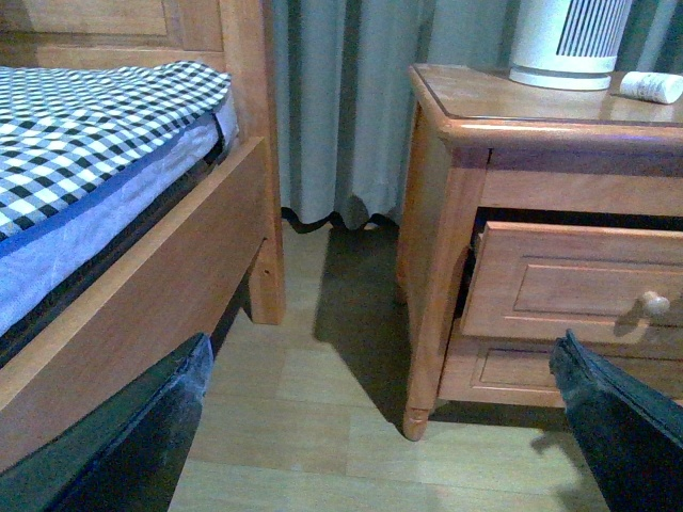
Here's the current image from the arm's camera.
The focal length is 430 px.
Q: How far into the scene is the checked cover at (96, 129), counting from the camera? Reply in plain English.
A: Depth: 0.329 m.
Q: Need depth of the floor at (320, 427) from the camera. Reply in plain English.
A: Roughly 0.655 m from the viewpoint.
Q: What's the camera's distance to the surface at (520, 396)? Reply in plain English.
A: Somewhere near 0.578 m.
Q: does the surface at (574, 88) sit closer to the lens than the surface at (586, 250) does
(yes/no)
A: no
Q: Need depth of the surface at (634, 351) from the camera. Reply in plain English.
A: Depth: 0.483 m.
Q: More than 0.5 m between the camera and the surface at (427, 27)? (yes/no)
A: yes
Q: Which is closer: the surface at (313, 363), the surface at (95, 48)? Reply in plain English.
A: The surface at (95, 48) is closer.
